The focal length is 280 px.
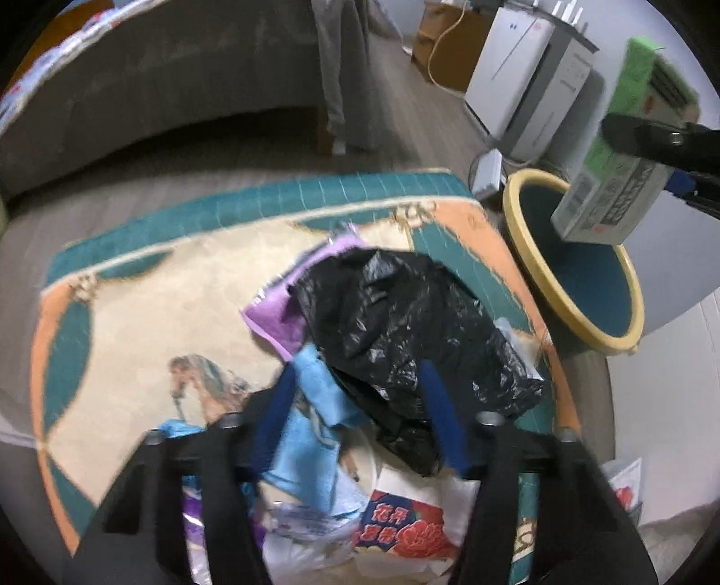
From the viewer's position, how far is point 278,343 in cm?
17.5

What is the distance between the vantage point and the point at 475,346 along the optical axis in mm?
139

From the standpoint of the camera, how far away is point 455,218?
25.1 centimetres

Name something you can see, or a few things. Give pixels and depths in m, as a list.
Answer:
- red printed packet (405, 527): 0.119 m
- crumpled black plastic bag (396, 315): 0.141 m
- purple wrapper (279, 311): 0.174 m
- patterned rug (135, 315): 0.170 m
- light blue wrapper (315, 432): 0.141 m
- bin (518, 230): 0.228 m

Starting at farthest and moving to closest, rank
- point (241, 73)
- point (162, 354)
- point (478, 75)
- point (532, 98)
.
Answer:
point (478, 75), point (532, 98), point (241, 73), point (162, 354)

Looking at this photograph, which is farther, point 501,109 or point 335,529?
point 501,109

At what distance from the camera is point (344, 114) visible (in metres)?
0.526

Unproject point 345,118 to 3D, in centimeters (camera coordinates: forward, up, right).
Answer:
(53.8, 40.8, -3.3)

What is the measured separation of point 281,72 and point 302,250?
0.482m

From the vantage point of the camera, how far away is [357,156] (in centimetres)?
65.5

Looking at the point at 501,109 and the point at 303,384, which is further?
the point at 501,109

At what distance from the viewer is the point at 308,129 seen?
2.266 ft

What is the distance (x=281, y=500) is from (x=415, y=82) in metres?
1.546

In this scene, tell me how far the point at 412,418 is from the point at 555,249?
1.381ft

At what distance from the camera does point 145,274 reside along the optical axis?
0.183m

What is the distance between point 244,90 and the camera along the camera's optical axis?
0.435m

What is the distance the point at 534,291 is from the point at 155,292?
341 millimetres

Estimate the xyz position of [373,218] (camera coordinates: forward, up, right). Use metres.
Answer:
(0.235, 0.069, 0.012)
